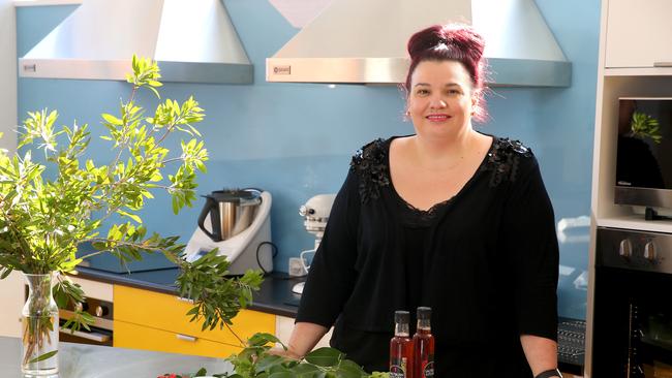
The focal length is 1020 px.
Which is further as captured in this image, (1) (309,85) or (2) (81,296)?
(1) (309,85)

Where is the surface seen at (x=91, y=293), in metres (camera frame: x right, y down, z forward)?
(-0.94, 0.40, 3.94)

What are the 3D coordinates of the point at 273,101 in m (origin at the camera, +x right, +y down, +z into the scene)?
(-0.25, -0.35, 4.16)

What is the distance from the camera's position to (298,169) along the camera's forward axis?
4090 millimetres

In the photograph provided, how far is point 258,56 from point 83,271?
1.11 m

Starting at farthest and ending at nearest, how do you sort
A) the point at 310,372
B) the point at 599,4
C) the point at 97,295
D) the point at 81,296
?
the point at 97,295 > the point at 599,4 > the point at 81,296 > the point at 310,372

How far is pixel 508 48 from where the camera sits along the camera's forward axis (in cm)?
311

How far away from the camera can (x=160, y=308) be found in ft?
12.2

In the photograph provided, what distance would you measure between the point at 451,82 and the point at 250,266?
1.82 metres

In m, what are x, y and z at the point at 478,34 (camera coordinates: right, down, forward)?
(0.34, -0.37, 2.46)

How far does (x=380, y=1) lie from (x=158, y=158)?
1.34 metres

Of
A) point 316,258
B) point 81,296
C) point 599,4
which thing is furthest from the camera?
point 599,4

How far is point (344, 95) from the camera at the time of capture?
12.9 ft

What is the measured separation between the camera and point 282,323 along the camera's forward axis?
338 cm

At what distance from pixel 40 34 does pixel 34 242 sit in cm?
342

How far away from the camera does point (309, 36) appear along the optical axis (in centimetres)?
329

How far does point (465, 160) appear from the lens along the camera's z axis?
2.40 m

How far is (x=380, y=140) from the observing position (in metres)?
2.55

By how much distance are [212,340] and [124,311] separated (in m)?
0.45

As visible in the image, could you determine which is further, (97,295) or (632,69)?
(97,295)

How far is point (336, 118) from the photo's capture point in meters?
3.96

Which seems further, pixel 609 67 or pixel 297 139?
pixel 297 139

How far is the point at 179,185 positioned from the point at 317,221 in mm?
1733
